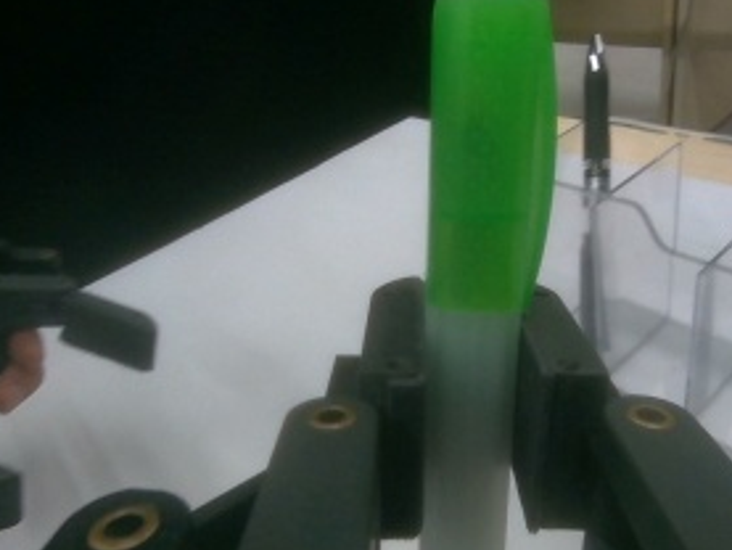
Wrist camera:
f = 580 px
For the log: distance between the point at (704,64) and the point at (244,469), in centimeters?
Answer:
About 186.1 centimeters, straight-line.
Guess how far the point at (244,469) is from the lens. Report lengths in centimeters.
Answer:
Depth: 27.5 centimeters.
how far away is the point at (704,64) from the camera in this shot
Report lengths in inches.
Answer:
Its depth is about 64.2 inches.
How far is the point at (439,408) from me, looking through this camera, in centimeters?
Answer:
The depth is 8.3 centimeters.
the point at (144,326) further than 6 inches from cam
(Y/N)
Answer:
Y
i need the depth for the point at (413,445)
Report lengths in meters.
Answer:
It's about 0.075 meters away.
